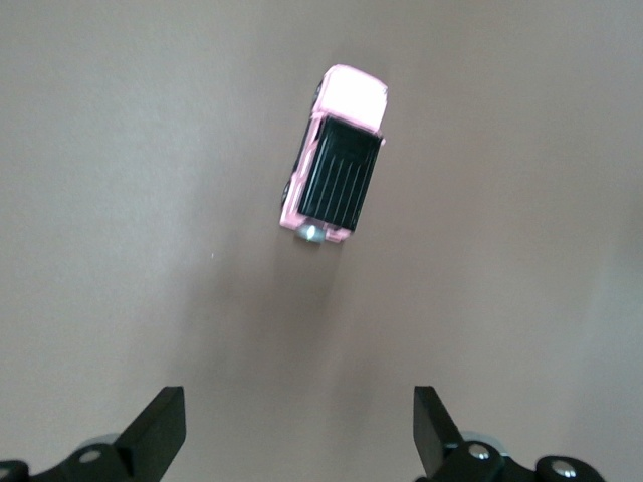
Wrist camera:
> find the forward offset of the pink jeep toy near (337, 155) from the fingertips along the tool axis
Give it in mm. Answer in JSON.
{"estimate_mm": 109}
> Tell me which way, left or right, the TCP should go for the pink jeep toy near (337, 155). Answer in JSON.
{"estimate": "right"}
> Looking at the wrist camera feed, what's the up/down separation between the pink jeep toy near (337, 155) and the gripper's pointing line? Give it in mm. Answer in JSON. Use signs: + is down.
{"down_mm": -114}
